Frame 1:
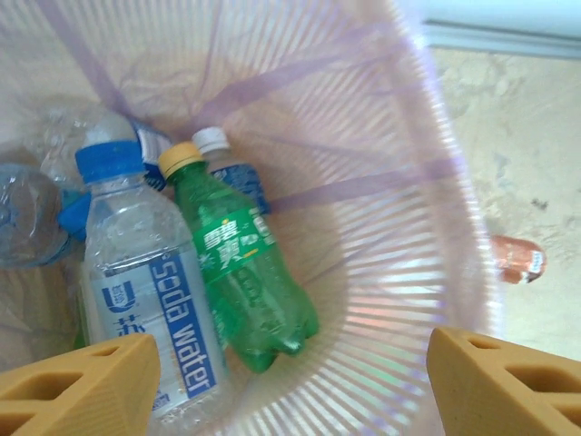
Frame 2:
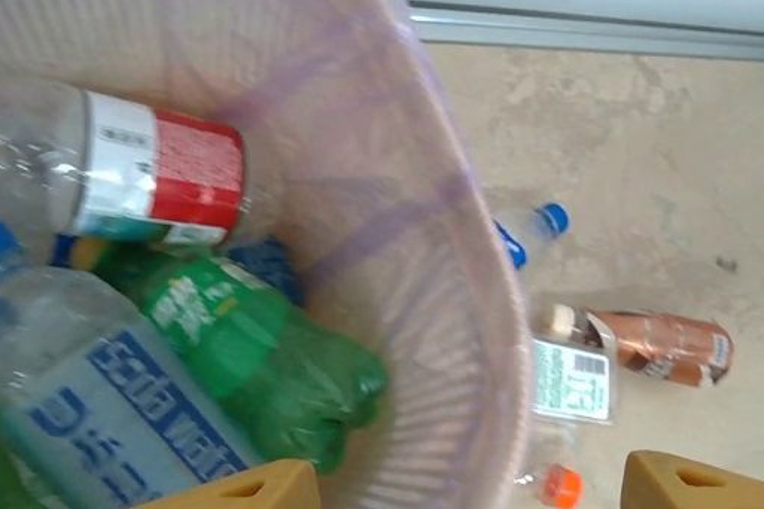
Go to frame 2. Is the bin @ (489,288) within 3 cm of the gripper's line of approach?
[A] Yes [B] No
A
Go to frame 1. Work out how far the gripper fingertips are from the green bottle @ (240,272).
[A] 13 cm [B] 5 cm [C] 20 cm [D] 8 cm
A
